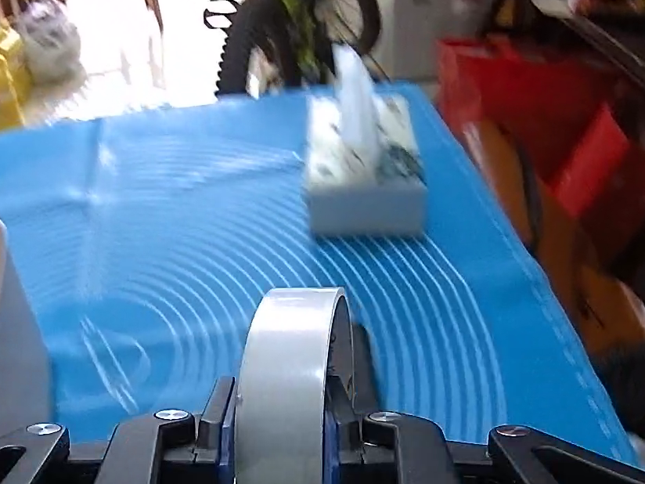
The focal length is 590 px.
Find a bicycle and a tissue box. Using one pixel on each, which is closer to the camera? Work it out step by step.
Bicycle: pixel (289, 23), depth ≈ 90.2 cm
Tissue box: pixel (350, 200), depth ≈ 43.3 cm
Compare the depths: 43.3 < 90.2
Answer: tissue box
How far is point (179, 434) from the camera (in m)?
0.098
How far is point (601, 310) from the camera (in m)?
0.707
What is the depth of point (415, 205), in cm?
43.2
